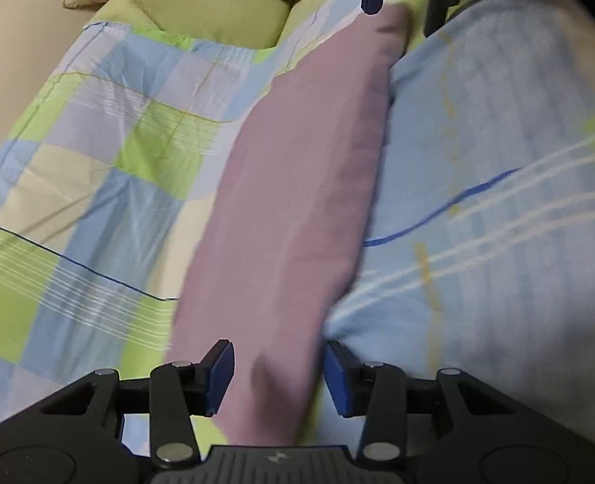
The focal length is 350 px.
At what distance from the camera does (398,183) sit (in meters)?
0.166

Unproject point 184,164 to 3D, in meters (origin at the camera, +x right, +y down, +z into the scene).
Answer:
(-0.198, -0.139, 0.591)

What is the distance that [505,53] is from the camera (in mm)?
124

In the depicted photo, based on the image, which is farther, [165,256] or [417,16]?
[165,256]

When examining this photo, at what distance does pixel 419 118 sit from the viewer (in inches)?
6.62

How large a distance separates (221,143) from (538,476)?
1.962ft

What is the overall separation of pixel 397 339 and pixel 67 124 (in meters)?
0.623

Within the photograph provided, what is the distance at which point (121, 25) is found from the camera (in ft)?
1.966

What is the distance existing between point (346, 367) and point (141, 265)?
472 mm

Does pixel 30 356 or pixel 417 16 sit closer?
pixel 417 16

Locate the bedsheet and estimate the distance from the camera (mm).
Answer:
(82,204), 474 mm

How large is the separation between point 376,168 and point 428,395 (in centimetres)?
12.9

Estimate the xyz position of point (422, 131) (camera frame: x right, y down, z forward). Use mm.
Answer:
(63, -56, 163)

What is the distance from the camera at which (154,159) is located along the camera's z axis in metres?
0.563

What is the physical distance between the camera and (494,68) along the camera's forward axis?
12.9cm

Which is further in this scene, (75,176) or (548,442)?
(75,176)

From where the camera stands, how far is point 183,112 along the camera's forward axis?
0.615m

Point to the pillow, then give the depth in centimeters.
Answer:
(213,15), 74.2 centimeters

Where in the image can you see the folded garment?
(304, 186)

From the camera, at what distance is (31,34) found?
778mm
